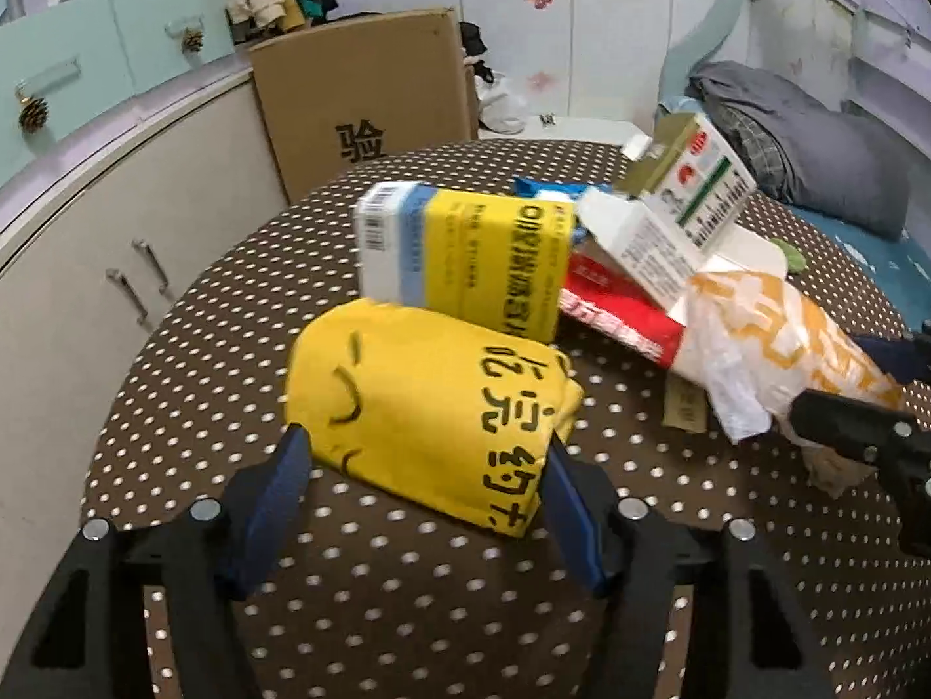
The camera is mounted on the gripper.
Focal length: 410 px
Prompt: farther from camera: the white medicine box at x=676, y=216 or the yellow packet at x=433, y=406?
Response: The white medicine box is deeper.

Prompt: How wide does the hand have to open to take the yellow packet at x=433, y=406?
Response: 64 mm

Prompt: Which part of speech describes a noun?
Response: An adjective

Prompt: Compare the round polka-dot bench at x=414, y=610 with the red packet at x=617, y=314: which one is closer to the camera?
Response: The closer one is the round polka-dot bench.

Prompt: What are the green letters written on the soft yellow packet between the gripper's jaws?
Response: The writing on that yellow packet is black, not green.

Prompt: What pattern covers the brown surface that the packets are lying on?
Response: It is covered in white polka dots.

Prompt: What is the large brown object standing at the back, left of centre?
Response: It is a cardboard box.

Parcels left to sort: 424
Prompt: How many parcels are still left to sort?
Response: 424 parcels

